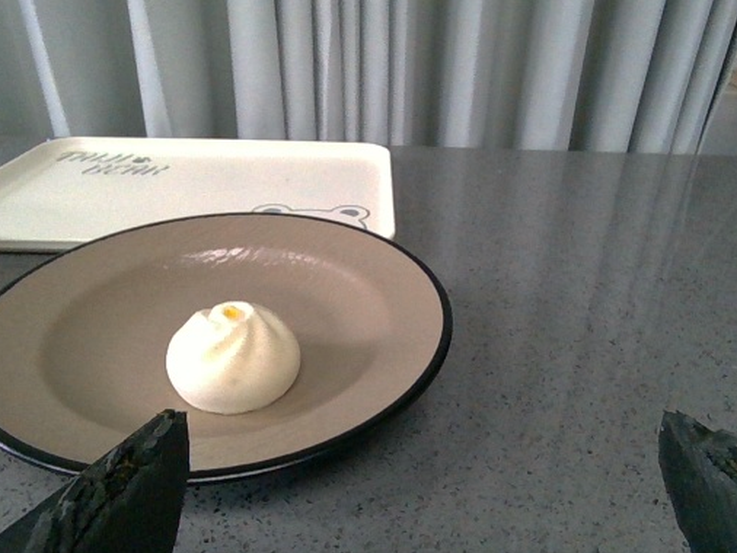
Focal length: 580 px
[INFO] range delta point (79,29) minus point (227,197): 11.3 cm.
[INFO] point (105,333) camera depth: 29.9 cm.
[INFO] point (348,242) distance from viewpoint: 35.3 cm.
